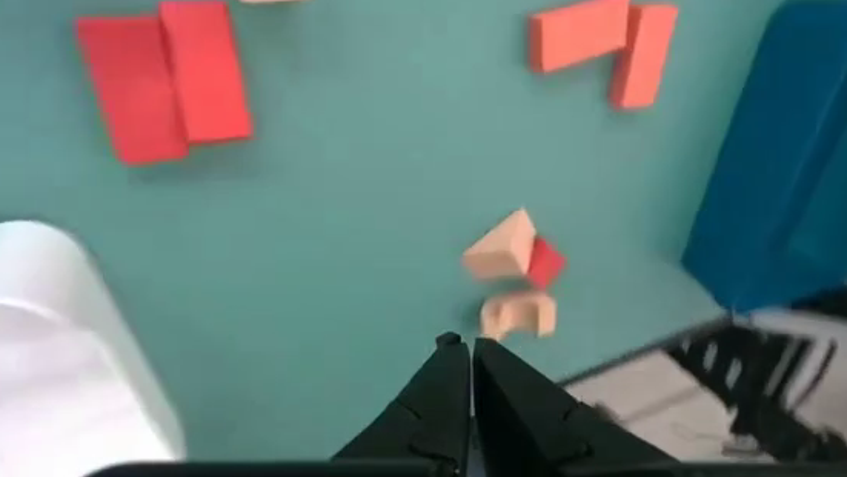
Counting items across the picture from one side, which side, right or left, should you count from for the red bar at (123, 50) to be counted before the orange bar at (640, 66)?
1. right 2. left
2. left
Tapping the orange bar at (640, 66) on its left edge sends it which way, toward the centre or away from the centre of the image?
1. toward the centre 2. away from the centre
2. away from the centre
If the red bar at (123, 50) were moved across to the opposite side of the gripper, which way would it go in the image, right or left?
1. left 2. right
2. right
